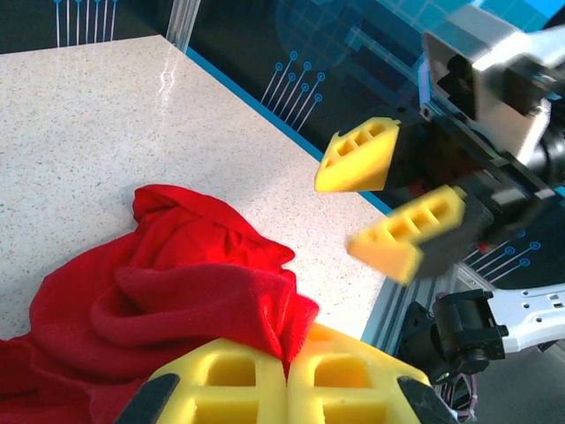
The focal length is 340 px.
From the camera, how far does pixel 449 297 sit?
447 millimetres

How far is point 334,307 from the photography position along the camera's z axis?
51.1 centimetres

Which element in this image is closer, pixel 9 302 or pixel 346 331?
pixel 9 302

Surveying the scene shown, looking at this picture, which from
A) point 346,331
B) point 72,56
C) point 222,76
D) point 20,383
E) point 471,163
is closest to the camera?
point 471,163

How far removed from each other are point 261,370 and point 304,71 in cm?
72.9

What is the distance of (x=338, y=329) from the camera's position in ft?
1.608

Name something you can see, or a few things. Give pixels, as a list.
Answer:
- red cloth [177, 291]

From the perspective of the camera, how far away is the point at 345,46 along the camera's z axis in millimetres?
655

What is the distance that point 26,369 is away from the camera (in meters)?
0.281

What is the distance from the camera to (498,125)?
7.09 inches

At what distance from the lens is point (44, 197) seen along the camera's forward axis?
1.370 feet

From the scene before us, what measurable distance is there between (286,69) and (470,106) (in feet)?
2.019

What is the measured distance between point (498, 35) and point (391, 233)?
0.101 m

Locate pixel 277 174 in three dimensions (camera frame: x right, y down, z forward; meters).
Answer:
(-0.009, -0.070, 0.652)

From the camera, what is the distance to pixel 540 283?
68.7cm

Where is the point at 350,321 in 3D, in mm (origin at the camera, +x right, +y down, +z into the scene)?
(100, 162, 509)

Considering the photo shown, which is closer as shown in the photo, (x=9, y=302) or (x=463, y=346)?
(x=9, y=302)

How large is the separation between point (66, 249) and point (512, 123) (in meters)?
0.434
